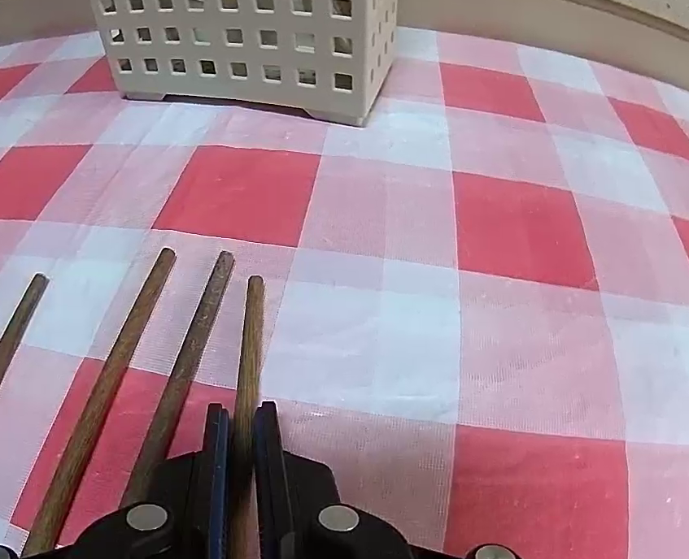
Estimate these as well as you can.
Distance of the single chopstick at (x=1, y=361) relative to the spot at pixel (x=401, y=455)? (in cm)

12.9 cm

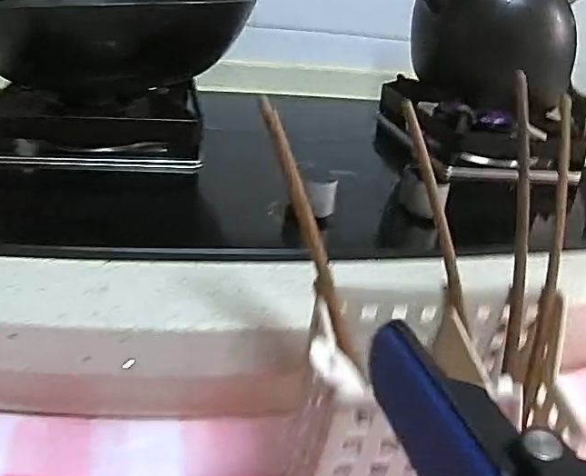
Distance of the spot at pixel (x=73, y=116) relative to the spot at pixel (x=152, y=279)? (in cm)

20.7 cm

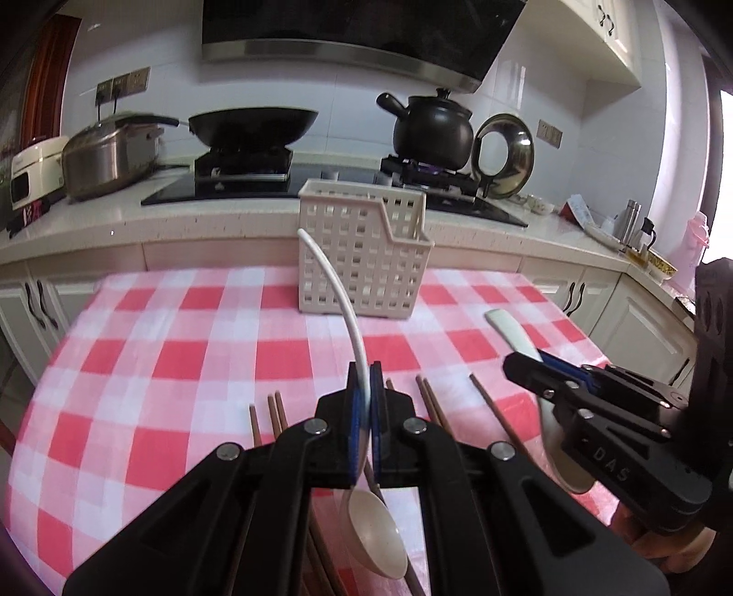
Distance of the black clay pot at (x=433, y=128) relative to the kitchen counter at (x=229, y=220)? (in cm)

49.5 cm

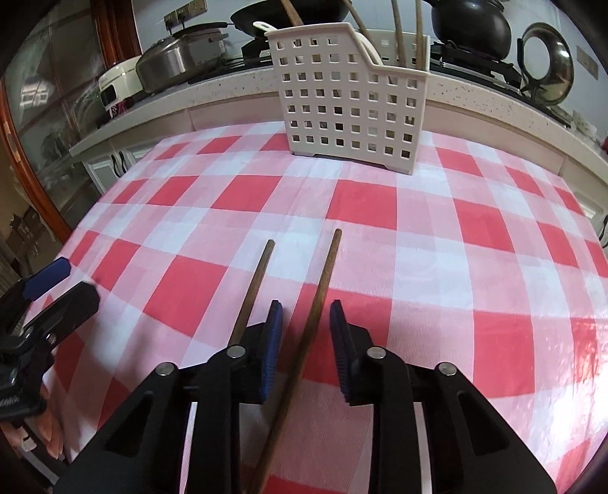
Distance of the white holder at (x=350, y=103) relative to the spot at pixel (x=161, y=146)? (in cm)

40.2 cm

